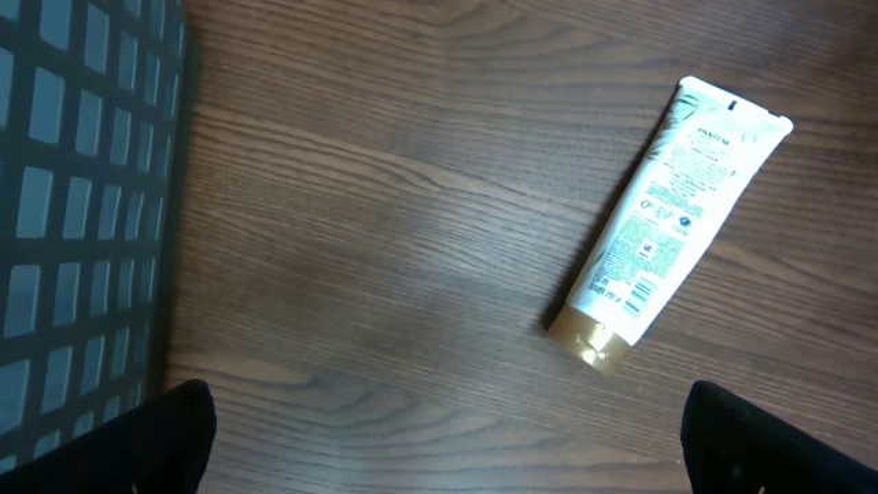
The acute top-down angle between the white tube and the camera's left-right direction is 54 degrees.
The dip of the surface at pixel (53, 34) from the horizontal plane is 85 degrees.
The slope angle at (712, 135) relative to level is 28 degrees.
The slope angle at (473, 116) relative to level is 0 degrees.
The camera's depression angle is 88 degrees.
